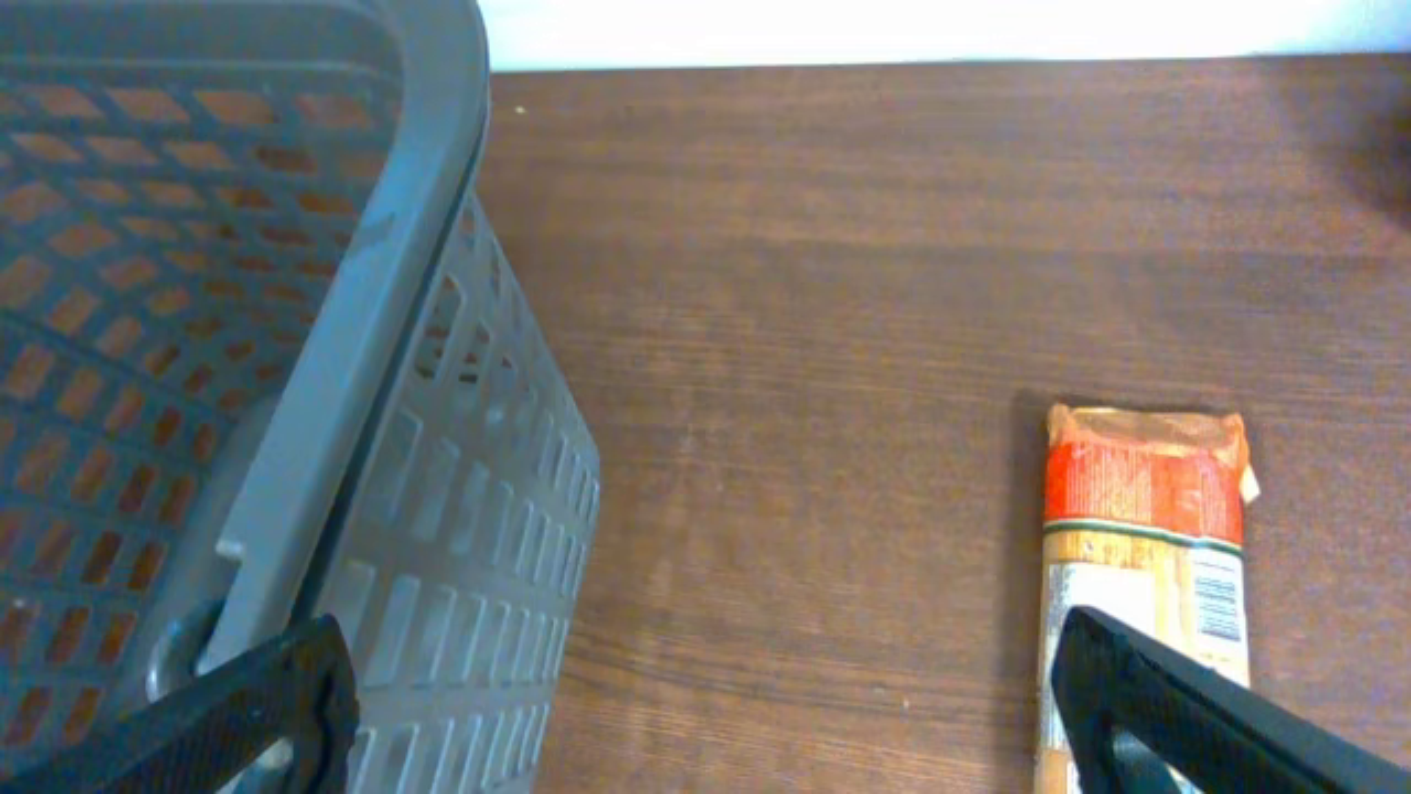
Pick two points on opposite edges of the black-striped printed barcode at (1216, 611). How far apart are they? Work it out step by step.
True size ≈ 2.9 cm
Edges: (1216, 567), (1216, 636)
Size in pixels = 636 - 567 = 69 px
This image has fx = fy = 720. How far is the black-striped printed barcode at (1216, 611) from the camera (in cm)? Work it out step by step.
Distance = focal length × true size / size in pixels = 720 × 2.9 / 69 = 30.3 cm
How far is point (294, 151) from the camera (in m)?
0.25
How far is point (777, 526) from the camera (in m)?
0.39
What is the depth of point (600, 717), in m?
0.36
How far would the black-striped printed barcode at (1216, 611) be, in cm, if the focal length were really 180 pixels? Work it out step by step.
Distance = focal length × true size / size in pixels = 180 × 2.9 / 69 = 7.6 cm
